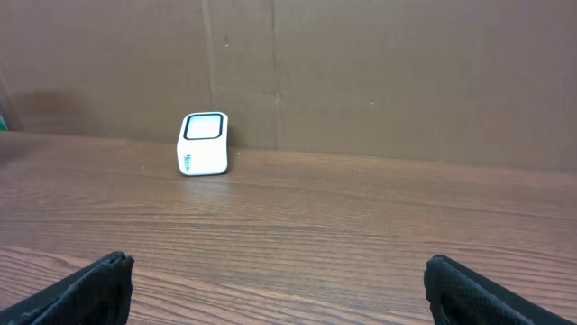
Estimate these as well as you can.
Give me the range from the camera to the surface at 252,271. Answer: The depth is 33.7 centimetres.
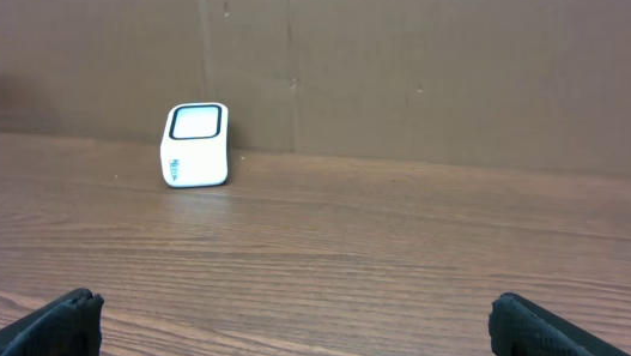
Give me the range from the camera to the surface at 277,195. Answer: The depth is 52.5 centimetres.
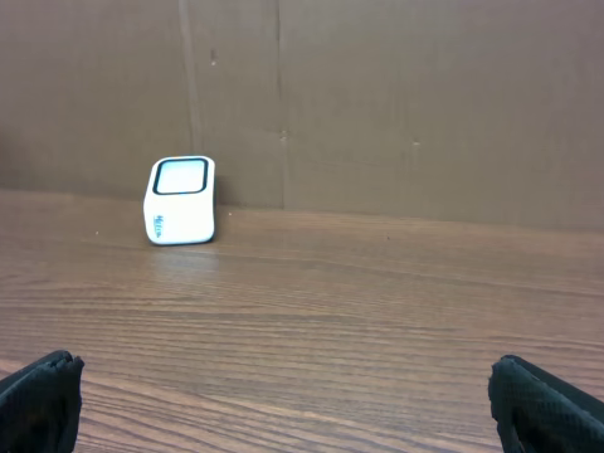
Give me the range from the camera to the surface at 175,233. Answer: The depth is 53.7 centimetres.
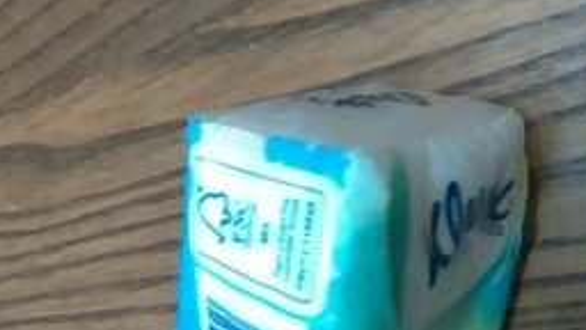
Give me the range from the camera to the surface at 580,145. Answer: The depth is 10.7 centimetres.
